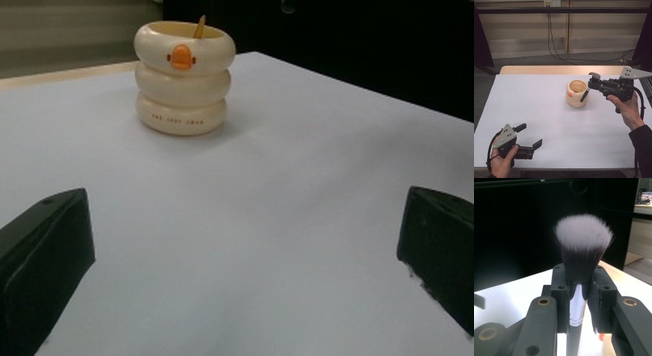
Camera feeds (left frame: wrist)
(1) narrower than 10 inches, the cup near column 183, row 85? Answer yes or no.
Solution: Yes
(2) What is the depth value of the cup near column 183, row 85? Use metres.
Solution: 0.310
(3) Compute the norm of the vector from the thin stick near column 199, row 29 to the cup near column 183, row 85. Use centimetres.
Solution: 5.2
